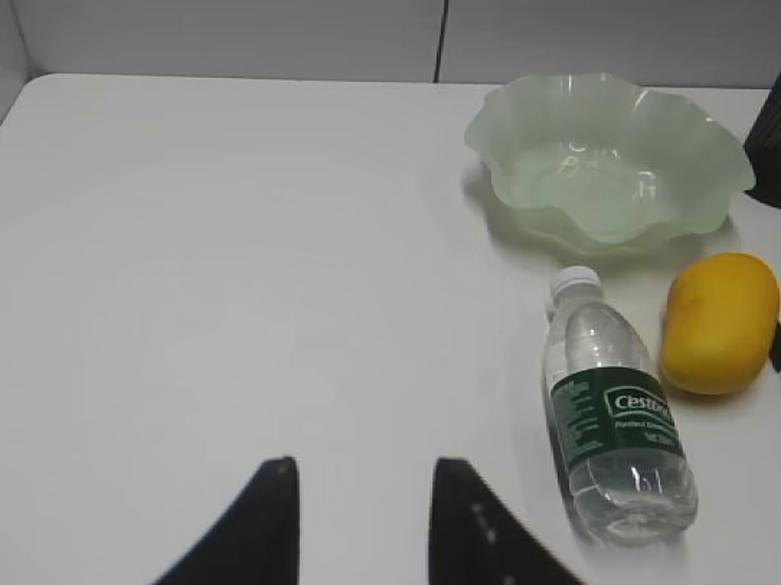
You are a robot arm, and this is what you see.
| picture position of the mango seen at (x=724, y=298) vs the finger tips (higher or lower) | Higher. |
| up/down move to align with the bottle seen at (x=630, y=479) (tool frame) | 12 cm down. |
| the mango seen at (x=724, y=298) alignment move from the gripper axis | 23 cm right; 7 cm down. |
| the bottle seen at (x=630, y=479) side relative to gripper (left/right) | Right. |
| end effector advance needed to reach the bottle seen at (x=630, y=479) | 20 cm. |
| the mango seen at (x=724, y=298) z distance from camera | 44 cm. |
